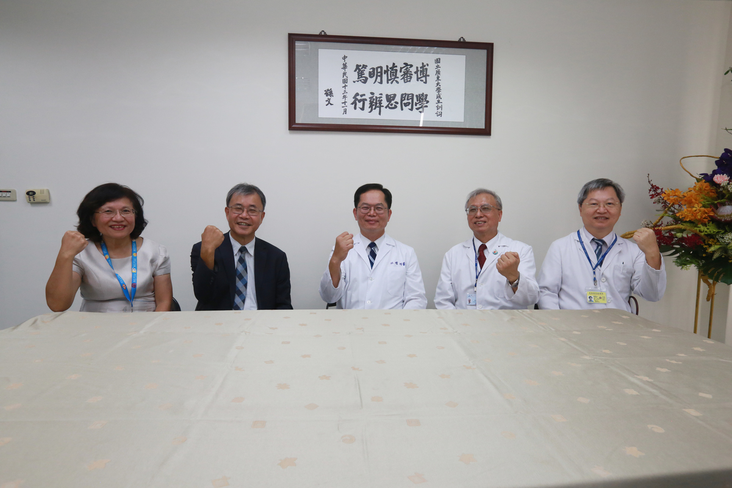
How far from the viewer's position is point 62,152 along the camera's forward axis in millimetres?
2533

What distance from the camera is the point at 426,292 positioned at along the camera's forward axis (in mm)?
2908

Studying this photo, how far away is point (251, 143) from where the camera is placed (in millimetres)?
2645

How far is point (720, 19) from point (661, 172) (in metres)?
1.18

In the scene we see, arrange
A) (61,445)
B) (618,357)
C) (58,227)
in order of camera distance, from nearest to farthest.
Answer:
(61,445)
(618,357)
(58,227)

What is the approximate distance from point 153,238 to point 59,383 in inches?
76.9

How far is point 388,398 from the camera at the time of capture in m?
0.85

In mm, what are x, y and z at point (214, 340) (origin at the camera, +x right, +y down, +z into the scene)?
(-469, 297, 1200)

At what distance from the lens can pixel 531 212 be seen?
9.47 ft

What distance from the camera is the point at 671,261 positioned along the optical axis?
298 cm

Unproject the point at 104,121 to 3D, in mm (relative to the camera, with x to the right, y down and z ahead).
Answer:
(-1720, -803, 2545)

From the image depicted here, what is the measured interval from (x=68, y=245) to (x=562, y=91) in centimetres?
315

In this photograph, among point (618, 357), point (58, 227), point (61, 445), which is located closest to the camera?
point (61, 445)

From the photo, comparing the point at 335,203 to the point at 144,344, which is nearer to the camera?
the point at 144,344

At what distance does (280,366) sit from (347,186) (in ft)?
6.16

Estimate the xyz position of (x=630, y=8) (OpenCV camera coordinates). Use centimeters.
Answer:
(192, -171, 281)

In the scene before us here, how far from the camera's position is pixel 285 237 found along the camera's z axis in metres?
2.73

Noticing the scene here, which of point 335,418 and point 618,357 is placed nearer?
point 335,418

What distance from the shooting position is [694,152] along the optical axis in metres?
2.93

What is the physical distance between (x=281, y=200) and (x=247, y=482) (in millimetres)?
2247

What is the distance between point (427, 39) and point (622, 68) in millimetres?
1475

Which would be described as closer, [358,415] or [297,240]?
[358,415]

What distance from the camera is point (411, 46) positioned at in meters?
2.68
